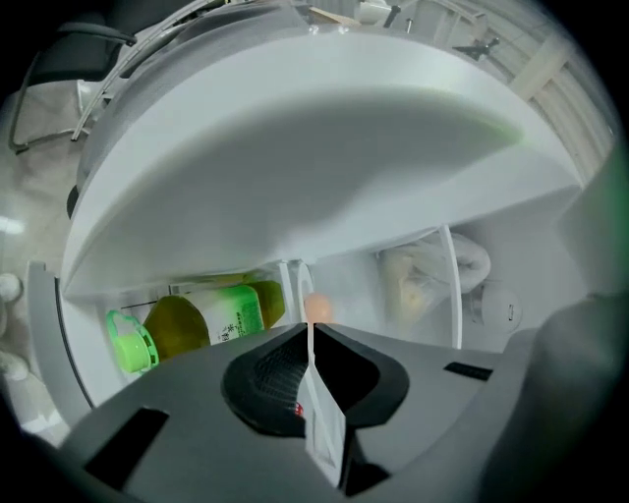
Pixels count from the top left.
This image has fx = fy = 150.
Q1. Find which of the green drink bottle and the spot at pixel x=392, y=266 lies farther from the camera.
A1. spot at pixel x=392, y=266

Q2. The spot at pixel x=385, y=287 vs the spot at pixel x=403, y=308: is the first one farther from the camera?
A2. Yes

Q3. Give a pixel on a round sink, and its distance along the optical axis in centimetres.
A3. No round sink in view

